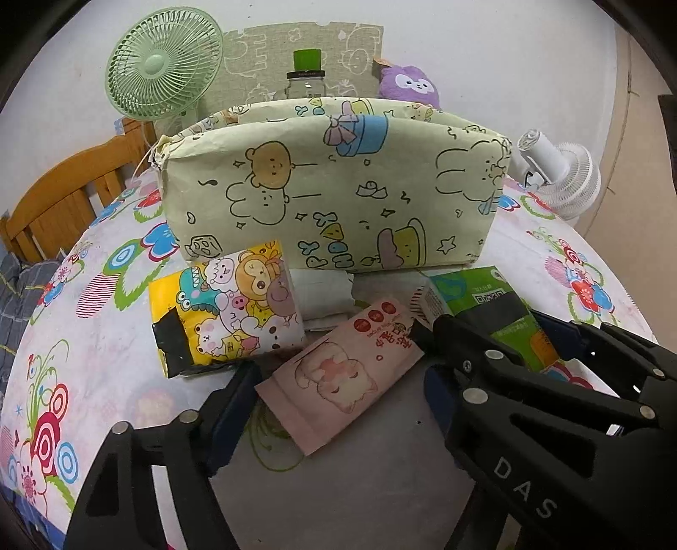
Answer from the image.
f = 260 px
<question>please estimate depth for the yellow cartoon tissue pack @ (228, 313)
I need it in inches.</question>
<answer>About 4.2 inches.</answer>
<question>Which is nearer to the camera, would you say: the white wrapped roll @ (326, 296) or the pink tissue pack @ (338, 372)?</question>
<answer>The pink tissue pack, by the look of it.</answer>
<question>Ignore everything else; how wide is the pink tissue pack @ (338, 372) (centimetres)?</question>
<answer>3.9 centimetres or so.</answer>
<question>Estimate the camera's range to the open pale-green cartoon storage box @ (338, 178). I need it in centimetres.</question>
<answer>Its depth is about 11.5 centimetres.</answer>
